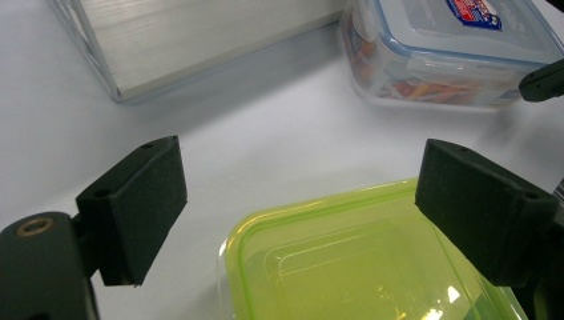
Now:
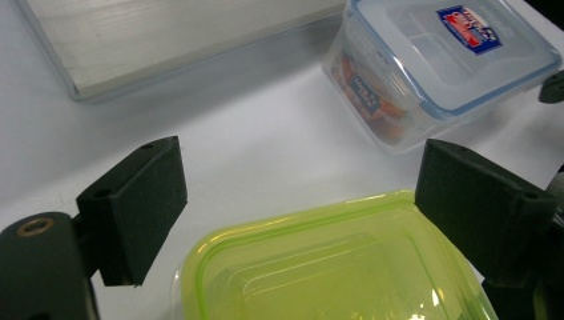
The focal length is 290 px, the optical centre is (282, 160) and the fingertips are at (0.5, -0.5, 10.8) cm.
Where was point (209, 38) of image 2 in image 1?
[233, 41]
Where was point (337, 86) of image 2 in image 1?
[353, 82]
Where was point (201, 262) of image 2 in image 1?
[241, 240]
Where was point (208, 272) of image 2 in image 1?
[246, 251]
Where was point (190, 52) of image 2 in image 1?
[217, 55]
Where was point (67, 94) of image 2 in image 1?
[109, 96]
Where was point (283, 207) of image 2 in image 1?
[307, 195]
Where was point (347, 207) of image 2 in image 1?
[366, 193]
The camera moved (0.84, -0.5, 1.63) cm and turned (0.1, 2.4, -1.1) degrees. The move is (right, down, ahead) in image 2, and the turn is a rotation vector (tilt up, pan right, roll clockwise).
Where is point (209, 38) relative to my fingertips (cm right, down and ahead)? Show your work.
Same point in image 1: (233, 41)
Lens distortion: small
With the camera's turn undone = (233, 41) rotated by (-0.1, -2.4, 1.1) degrees = (223, 40)
Disparity in x = 223 - 209 = 14 px
Pixels from centre = 223 - 282 = -59 px
Depth = (focal length * move right - pixels from centre * move ahead) / disparity = (290 * 0.84 - (-59) * 1.63) / 14 = (243.6 - (-96.17)) / 14 = 339.77 / 14 = 24.3 cm
Right of the camera = (x - centre x) * depth / focal length = (209 - 282) * 24.3 / 290 = -6.1 cm
Down from the camera = (y - centre y) * depth / focal length = (38 - 160) * 24.3 / 290 = -10.2 cm
Offset = (right, down, depth) - fingertips = (-6.1, -10.2, 24.3) - (0.5, -0.5, 10.8) = (-6.6, -9.7, 13.5) cm
Between the fingers? no
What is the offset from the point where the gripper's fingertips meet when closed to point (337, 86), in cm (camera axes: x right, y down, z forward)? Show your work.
Same point in image 1: (353, 82)
Lens distortion: small
With the camera's turn undone = (353, 82) rotated by (-0.1, -2.4, 1.1) degrees = (342, 85)
Disparity in x = 342 - 337 = 5 px, too small to triangulate
Depth by eye ~ 26.2 cm
Right of the camera = (x - centre x) * depth / focal length = (337 - 282) * 26.2 / 290 = 5.0 cm
Down from the camera = (y - centre y) * depth / focal length = (86 - 160) * 26.2 / 290 = -6.7 cm
Offset = (right, down, depth) - fingertips = (5.0, -6.7, 26.2) - (0.5, -0.5, 10.8) = (4.5, -6.2, 15.4) cm
Between the fingers? no
